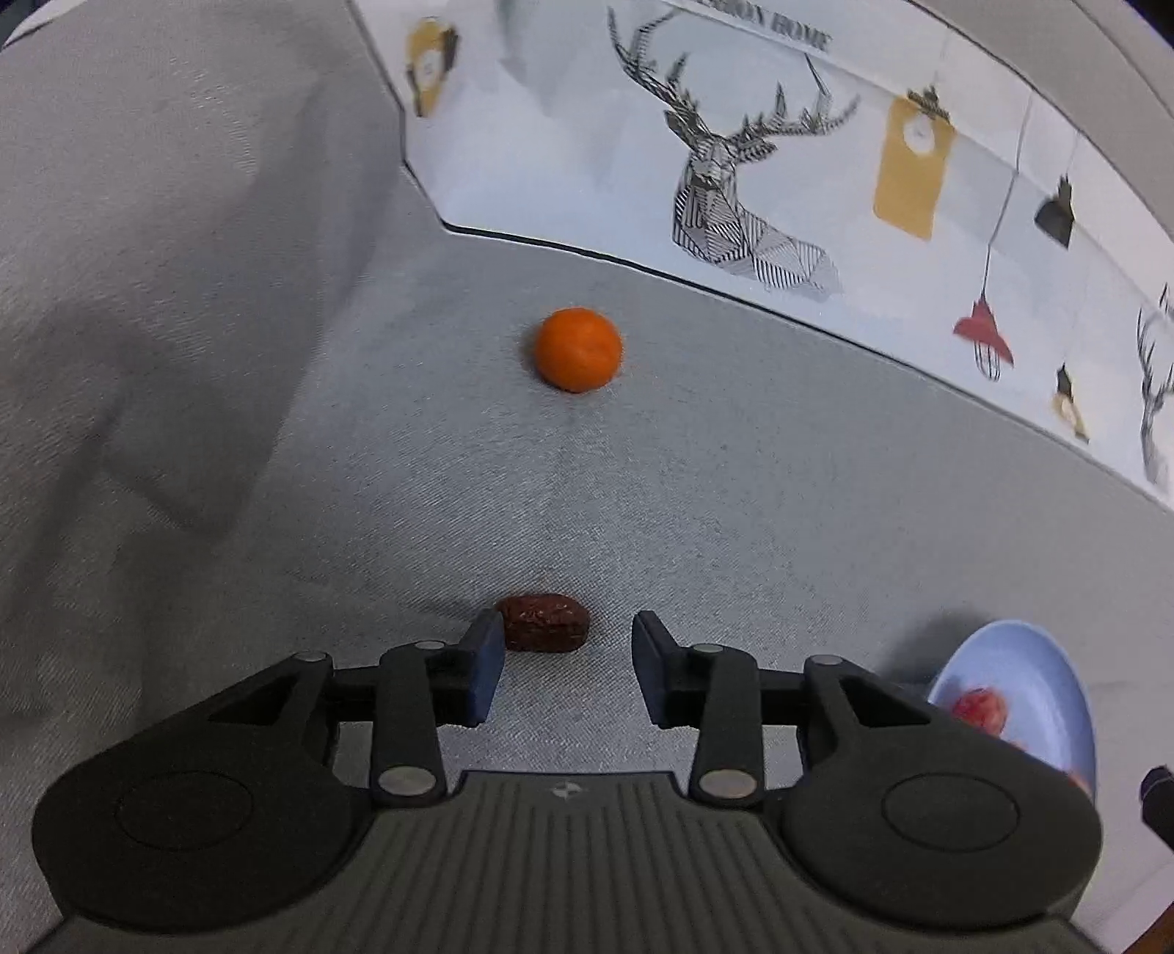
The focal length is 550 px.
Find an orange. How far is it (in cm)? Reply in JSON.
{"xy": [580, 346], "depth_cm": 21.9}
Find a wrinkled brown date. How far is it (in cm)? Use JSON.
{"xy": [540, 621], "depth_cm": 17.6}
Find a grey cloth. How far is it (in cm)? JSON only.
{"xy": [279, 425], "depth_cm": 19.6}
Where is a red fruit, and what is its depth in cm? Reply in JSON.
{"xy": [980, 707], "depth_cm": 18.1}
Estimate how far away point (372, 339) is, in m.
0.226
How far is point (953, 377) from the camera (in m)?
0.316
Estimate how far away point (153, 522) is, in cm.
13.1
